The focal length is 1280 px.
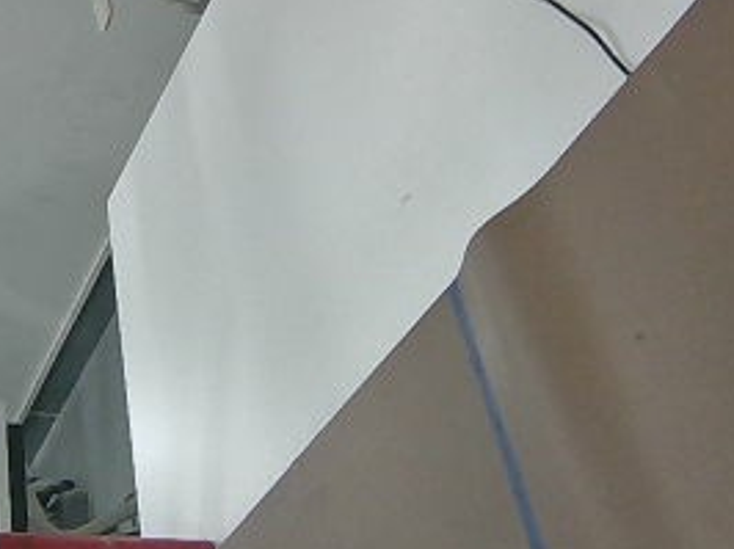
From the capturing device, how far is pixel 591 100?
0.85 meters

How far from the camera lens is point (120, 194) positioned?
5.504 ft

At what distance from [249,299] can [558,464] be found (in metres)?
0.64

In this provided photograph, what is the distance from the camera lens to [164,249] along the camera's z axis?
4.947ft

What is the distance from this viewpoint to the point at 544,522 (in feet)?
2.25

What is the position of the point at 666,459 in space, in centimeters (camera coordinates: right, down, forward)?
(13.5, 8.3, 61.3)

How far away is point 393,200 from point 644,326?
44.7 cm

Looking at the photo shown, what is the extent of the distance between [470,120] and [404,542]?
1.082 ft

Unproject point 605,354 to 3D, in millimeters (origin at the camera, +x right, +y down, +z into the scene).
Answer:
(116, 38, 654)

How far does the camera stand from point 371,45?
1.11 meters

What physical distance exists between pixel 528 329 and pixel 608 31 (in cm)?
23.8

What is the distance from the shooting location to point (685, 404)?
60.5cm

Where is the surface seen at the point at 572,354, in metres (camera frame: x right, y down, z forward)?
(0.104, 0.040, 0.676)

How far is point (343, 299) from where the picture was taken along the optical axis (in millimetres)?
1115

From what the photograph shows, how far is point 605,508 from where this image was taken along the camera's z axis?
2.119 ft

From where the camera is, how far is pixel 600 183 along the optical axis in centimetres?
66.8
